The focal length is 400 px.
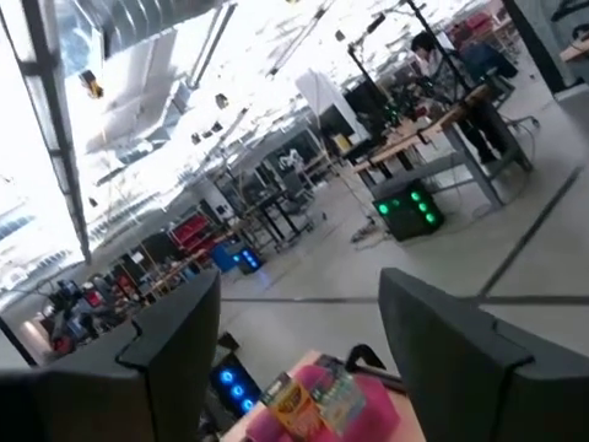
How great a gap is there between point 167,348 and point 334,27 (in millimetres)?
4945

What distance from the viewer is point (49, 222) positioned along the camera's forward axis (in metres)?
4.604

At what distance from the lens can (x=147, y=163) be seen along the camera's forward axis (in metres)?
5.111

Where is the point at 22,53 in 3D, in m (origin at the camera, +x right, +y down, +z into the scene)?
(-1.422, -0.877, 1.969)

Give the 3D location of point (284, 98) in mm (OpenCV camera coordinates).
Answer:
(-147, -1606, 5241)

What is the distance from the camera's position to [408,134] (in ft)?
11.127

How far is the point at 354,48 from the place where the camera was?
420.0 centimetres

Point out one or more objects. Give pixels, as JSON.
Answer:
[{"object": "table", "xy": [409, 422]}]

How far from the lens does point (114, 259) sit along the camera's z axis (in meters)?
5.031

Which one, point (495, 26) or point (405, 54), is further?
point (495, 26)

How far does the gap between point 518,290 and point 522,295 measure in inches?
2.13

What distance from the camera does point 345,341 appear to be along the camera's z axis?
2.778 metres

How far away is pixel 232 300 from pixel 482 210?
10.945 feet

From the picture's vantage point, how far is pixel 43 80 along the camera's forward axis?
7.243 ft

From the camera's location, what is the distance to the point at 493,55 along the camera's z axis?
3.755 metres

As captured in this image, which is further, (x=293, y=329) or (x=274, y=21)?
(x=274, y=21)

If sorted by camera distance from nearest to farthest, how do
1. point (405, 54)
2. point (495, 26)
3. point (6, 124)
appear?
point (6, 124) < point (405, 54) < point (495, 26)

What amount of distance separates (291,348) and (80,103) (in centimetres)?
300.7
